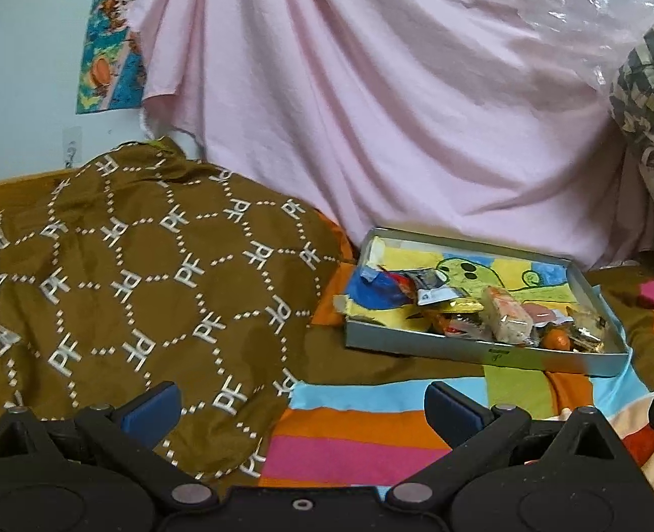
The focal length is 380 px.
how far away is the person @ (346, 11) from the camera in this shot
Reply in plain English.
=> I can't spot any person.
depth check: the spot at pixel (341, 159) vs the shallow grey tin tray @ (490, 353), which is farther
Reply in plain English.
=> Comparing the shallow grey tin tray @ (490, 353) and the spot at pixel (341, 159), the more distant object is the spot at pixel (341, 159).
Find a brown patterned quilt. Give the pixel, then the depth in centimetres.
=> (97, 300), 32 cm
